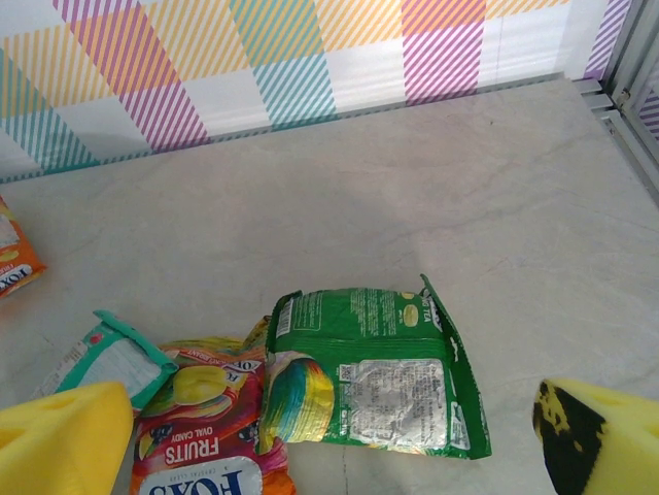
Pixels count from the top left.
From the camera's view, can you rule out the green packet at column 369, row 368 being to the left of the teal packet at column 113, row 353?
yes
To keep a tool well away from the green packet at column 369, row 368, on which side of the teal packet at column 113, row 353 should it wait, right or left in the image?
left
